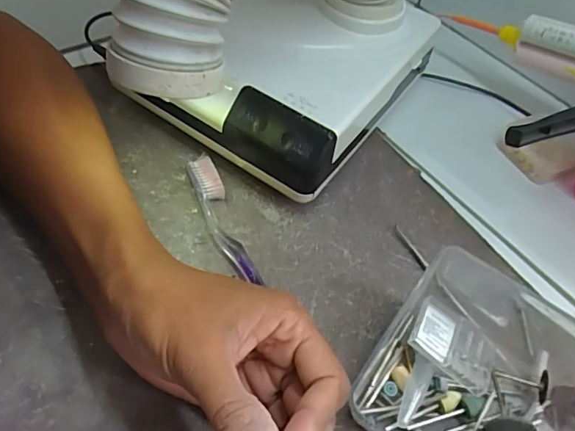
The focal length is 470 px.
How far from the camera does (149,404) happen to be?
0.256 m

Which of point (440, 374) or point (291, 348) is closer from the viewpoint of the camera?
point (291, 348)

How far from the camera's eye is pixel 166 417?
25.4cm

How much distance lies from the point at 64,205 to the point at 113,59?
0.290ft

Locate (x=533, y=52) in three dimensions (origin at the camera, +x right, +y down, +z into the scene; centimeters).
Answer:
(20.2, -13.4, 37.2)

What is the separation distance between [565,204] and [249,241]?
0.249m

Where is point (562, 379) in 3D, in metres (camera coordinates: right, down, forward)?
(0.145, 0.085, 0.258)

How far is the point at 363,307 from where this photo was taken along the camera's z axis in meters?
0.299

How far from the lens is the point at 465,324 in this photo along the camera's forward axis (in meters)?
0.270

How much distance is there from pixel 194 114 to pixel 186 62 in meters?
0.096

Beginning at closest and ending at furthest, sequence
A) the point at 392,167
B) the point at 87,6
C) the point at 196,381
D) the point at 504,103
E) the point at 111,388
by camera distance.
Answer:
1. the point at 196,381
2. the point at 111,388
3. the point at 392,167
4. the point at 504,103
5. the point at 87,6

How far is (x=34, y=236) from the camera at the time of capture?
0.966ft

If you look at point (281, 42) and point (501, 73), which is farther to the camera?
point (501, 73)

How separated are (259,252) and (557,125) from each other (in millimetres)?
216

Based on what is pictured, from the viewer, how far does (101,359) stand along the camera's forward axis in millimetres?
265

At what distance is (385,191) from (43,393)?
0.826 feet

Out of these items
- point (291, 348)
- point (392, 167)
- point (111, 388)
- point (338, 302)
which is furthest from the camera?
point (392, 167)

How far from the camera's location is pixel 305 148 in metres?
0.292

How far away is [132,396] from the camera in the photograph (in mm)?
257

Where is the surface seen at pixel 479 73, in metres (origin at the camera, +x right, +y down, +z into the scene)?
(0.193, -0.143, 0.456)

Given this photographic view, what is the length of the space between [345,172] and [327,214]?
42mm

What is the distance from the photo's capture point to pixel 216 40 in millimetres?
235

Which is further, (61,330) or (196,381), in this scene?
(61,330)
